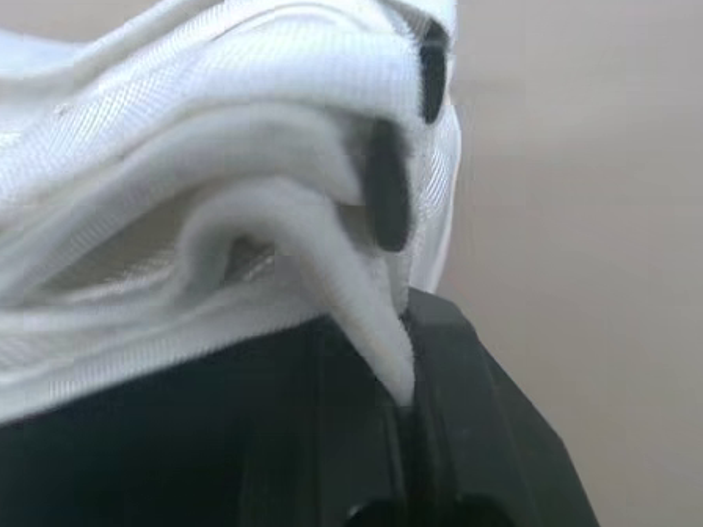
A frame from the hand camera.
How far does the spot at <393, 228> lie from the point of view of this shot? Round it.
0.07 m
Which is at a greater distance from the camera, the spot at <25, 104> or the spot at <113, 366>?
The spot at <25, 104>
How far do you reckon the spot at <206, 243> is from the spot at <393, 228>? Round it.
0.02 m
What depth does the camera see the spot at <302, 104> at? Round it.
0.06 m
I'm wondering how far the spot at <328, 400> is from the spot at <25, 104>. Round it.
0.09 m
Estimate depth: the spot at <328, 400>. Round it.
0.06 m
